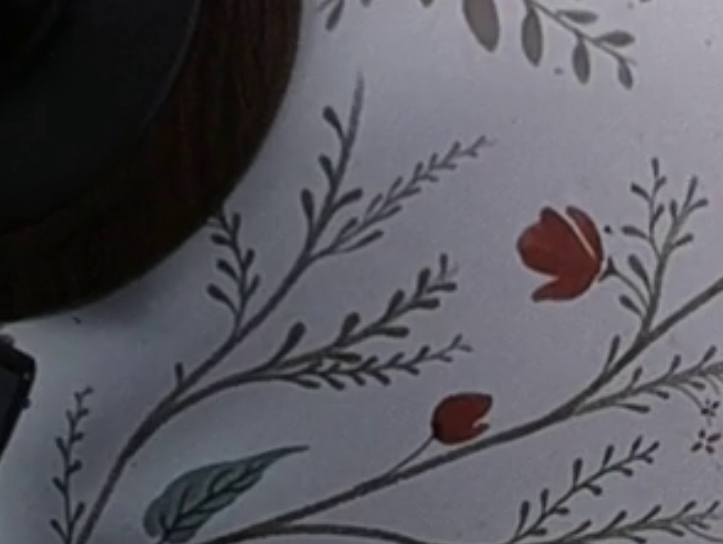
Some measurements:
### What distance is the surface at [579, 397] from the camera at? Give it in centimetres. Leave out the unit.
10.8

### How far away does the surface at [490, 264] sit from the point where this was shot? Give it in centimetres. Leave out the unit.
10.9

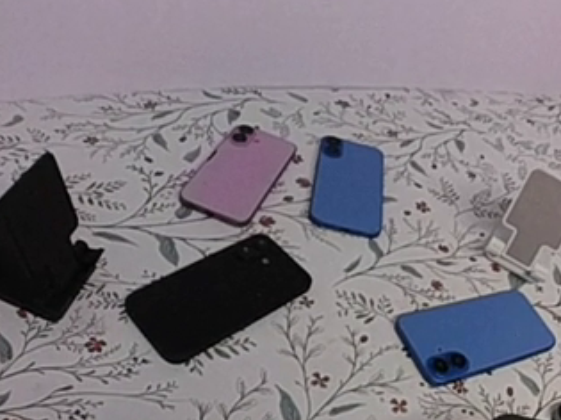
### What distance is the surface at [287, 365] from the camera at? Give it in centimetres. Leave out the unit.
44.2

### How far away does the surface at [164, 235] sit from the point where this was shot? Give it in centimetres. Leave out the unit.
51.7

